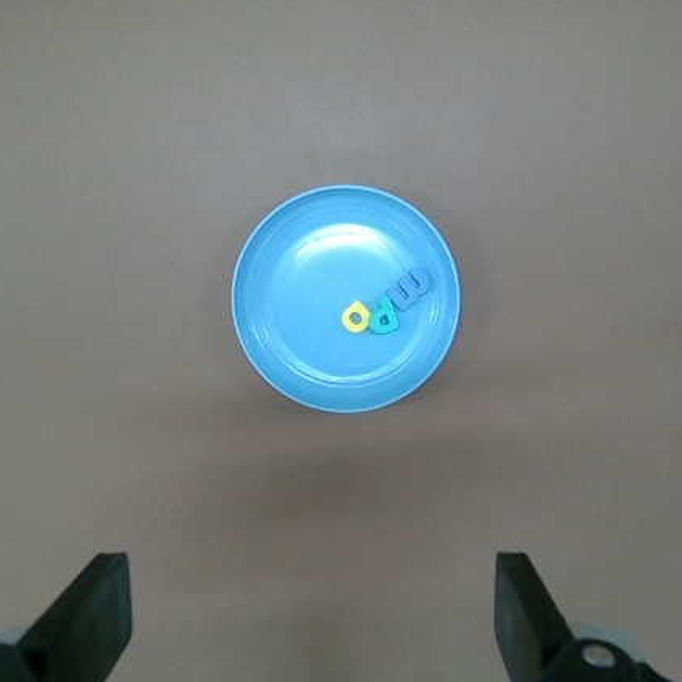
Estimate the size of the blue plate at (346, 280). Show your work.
Physical span ~ 19.7 cm
Opposite edges: (232, 299), (460, 299)
Span in pixels = 460 - 232 = 228 px
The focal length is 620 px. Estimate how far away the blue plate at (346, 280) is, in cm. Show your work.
Distance from the camera = focal length * physical span / span in pixels = 620 * 19.7 / 228 = 53.6 cm
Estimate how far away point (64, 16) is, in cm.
52.7
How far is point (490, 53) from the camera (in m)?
0.536
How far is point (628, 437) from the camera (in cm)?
58.6
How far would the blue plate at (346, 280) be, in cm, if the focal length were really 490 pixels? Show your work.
Distance from the camera = focal length * physical span / span in pixels = 490 * 19.7 / 228 = 42.3 cm
